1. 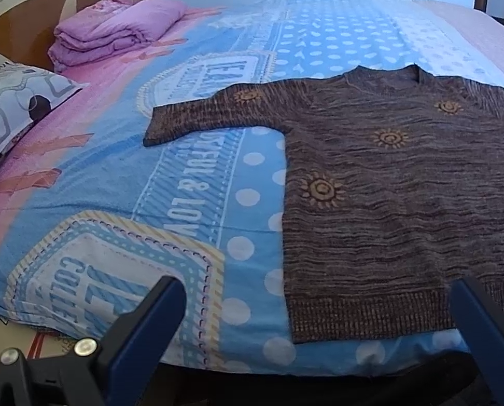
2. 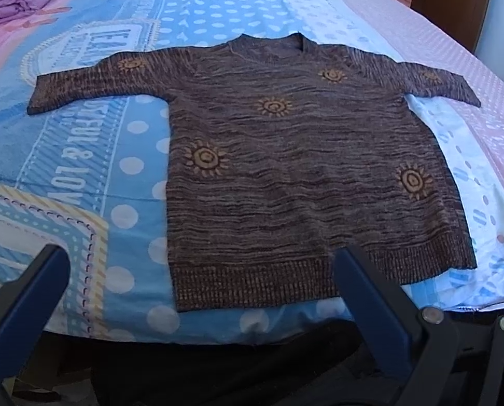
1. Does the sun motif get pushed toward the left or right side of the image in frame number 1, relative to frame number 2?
right
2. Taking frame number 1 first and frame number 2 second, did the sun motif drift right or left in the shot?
left
